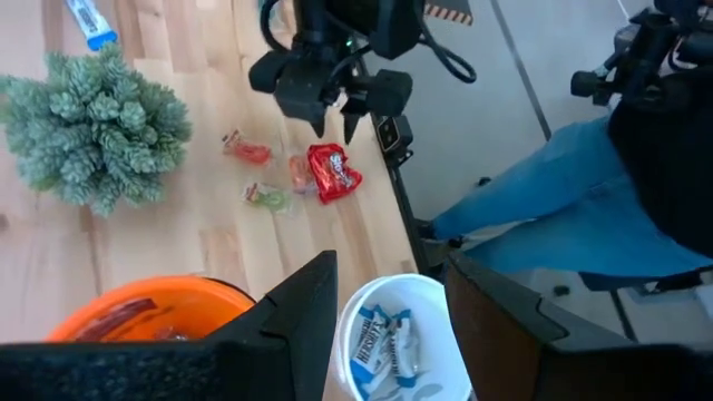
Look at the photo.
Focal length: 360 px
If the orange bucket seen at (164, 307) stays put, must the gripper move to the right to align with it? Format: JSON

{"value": false}

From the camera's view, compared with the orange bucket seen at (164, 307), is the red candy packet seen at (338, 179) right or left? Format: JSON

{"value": "right"}

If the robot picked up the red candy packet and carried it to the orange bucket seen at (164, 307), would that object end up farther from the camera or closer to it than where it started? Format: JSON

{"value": "closer"}

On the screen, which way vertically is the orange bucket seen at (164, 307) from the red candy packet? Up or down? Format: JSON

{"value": "down"}

